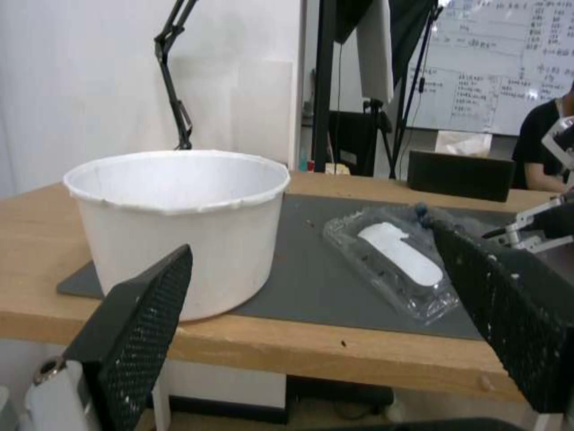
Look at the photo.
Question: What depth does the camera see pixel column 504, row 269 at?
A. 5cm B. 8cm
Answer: B

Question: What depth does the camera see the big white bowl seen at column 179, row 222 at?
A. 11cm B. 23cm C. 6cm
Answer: B

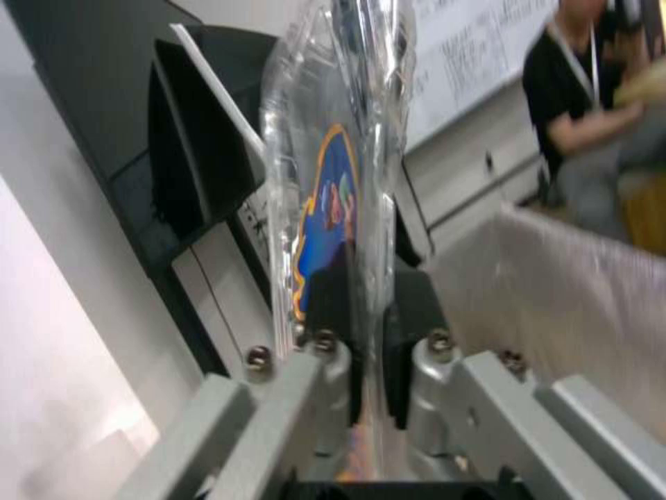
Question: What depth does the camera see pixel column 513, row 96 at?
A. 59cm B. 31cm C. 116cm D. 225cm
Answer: D

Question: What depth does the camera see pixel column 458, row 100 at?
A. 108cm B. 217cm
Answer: B

